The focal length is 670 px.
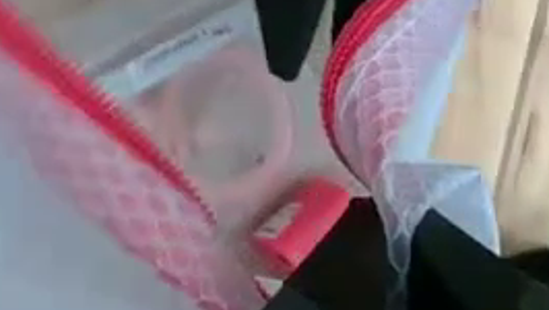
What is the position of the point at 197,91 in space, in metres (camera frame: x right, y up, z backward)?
(-0.032, 0.027, -0.280)

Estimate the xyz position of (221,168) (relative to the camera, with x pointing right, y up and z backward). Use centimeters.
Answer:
(-2.2, -0.5, -28.8)

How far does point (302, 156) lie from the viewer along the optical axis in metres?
0.309

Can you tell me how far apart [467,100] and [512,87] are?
40 mm

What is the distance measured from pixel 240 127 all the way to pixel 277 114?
0.064 feet

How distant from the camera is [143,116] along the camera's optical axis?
26.9 cm

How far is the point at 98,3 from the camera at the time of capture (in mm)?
255

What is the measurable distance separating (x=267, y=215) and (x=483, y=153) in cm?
14.7

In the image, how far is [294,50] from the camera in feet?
0.749

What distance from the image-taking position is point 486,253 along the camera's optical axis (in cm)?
8.2

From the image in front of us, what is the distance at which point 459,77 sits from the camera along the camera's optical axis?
0.361m

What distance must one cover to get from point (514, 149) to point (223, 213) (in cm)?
19.5

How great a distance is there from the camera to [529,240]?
403 mm

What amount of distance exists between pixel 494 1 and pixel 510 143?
85 millimetres

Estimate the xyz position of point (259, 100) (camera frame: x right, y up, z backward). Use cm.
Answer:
(-0.6, 2.5, -29.5)

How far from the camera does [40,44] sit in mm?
241

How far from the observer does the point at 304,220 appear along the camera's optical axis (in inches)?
11.77
